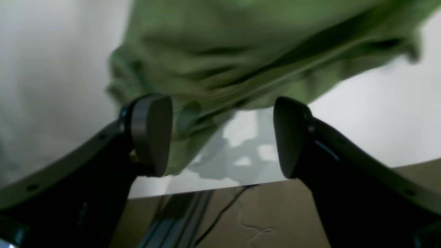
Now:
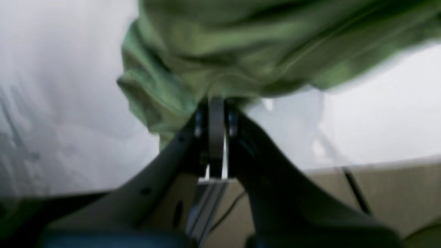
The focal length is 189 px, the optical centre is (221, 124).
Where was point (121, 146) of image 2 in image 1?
hidden
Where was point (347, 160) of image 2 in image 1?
hidden
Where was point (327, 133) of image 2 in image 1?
hidden
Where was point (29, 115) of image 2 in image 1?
[12, 128]
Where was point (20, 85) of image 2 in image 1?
[6, 98]
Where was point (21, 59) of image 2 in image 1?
[11, 72]
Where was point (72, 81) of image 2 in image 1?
[62, 95]
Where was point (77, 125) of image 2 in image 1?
[63, 138]
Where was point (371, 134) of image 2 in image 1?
hidden
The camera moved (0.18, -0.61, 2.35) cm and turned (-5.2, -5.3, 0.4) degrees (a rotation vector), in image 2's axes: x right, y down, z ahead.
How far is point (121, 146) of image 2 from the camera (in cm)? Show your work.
Same point in image 1: hidden, so can't triangulate
Estimated depth ≈ 25.1 cm
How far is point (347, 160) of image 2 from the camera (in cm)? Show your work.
Same point in image 1: hidden, so can't triangulate
Estimated depth ≈ 17.8 cm
